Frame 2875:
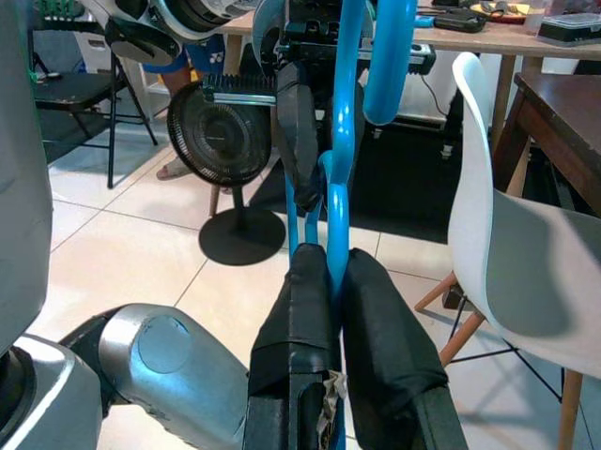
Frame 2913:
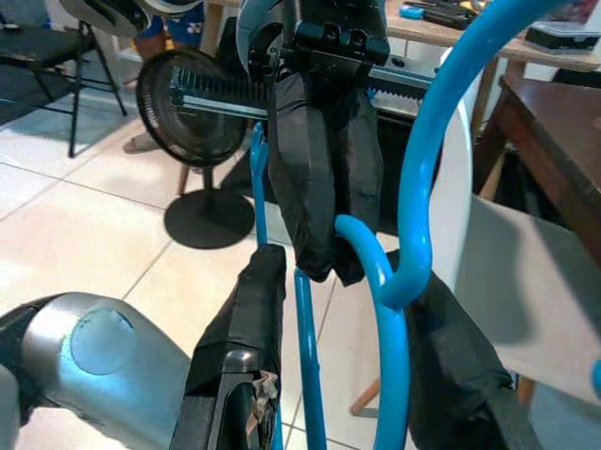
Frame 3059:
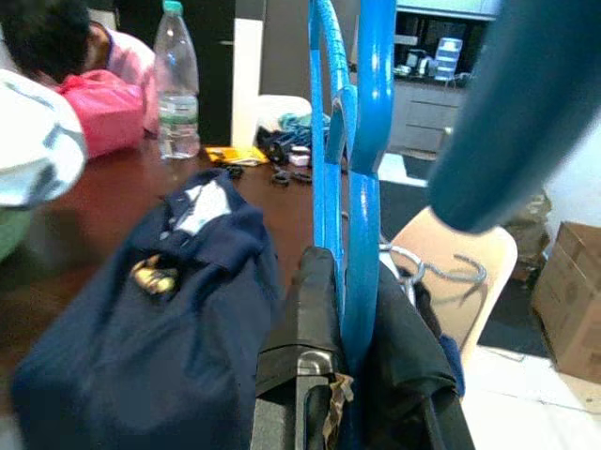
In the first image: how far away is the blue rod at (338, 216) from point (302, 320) 4.1 cm
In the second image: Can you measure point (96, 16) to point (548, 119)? 73.7 cm
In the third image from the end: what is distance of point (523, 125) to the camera 79.7 cm
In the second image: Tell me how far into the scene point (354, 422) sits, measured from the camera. 86.8 cm
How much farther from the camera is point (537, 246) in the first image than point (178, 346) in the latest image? 50.7 cm
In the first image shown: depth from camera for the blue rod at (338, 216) 10.4 cm
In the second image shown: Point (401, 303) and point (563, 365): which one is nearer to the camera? point (401, 303)
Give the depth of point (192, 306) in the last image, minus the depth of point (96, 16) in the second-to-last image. 10.8 cm
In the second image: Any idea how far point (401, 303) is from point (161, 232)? 128.9 cm
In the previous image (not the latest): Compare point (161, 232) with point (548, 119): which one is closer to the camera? point (548, 119)
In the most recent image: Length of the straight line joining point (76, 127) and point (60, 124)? 2.0 cm
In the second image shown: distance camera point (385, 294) 7.4 cm
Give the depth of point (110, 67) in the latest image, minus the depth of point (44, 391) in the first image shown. 68.7 cm
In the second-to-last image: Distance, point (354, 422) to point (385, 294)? 92.1 cm
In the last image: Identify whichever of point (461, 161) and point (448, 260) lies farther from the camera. point (448, 260)
